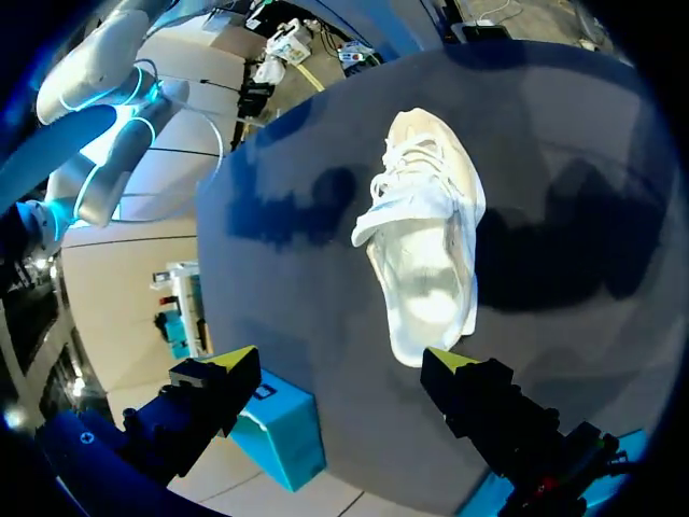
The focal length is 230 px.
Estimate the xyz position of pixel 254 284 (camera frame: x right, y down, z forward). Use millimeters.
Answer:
(-221, 52, 542)

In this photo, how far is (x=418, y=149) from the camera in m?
0.20

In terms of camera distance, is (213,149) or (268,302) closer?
(268,302)

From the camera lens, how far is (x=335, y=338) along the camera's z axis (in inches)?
15.45

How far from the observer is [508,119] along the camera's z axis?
18.6 cm

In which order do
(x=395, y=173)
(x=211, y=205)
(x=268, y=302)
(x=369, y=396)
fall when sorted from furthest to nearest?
(x=211, y=205) > (x=268, y=302) > (x=369, y=396) > (x=395, y=173)

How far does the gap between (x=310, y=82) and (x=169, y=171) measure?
1.44m

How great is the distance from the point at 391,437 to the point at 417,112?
0.52 m

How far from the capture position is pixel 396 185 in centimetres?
18.1

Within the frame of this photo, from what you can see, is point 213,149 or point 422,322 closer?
point 422,322

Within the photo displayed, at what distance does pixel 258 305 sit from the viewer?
0.54 m

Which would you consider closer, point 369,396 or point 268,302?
point 369,396

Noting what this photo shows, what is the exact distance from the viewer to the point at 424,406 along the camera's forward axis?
0.961 feet

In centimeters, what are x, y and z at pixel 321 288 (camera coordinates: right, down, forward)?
(-3.7, 4.3, 40.1)

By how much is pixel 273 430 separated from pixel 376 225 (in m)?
0.44

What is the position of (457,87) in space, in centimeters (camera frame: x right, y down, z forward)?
(16.1, -24.7, 21.7)

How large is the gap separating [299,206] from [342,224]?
4.32 inches

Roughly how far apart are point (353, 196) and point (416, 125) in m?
0.16

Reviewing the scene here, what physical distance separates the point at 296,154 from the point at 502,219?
38.0 cm

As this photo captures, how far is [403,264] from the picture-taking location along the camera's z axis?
22.3cm

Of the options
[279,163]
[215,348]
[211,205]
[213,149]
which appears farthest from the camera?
[213,149]

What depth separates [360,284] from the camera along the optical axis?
1.150 feet

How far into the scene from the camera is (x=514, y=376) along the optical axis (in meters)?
0.21
